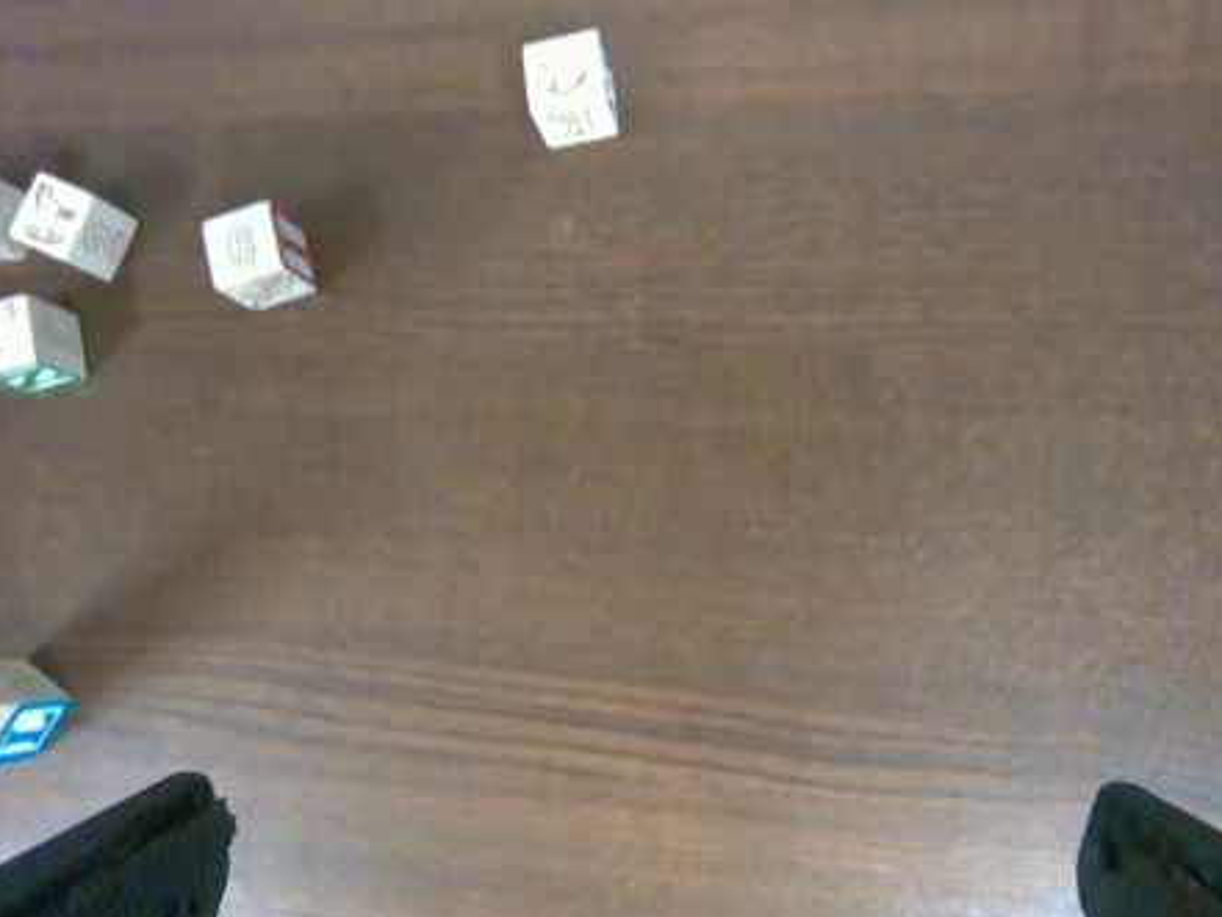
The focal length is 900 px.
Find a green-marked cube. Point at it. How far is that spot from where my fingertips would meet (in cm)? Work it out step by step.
Where the fingertips would meet: at (646, 825), depth ~ 9.5 cm
Green-marked cube: at (26, 344), depth ~ 37.3 cm
Forward = object depth - fingertip depth = 37.3 - 9.5 = 27.8 cm
Right of the fingertips ~ -26.0 cm
Down from the fingertips ~ -9.8 cm
Distance = sqrt(forward**2 + right**2 + down**2) = sqrt(27.8**2 + (-26.0)**2 + (-9.8)**2) = 39.3 cm
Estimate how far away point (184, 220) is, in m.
0.40
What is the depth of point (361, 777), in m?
0.36
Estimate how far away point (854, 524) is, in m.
0.34
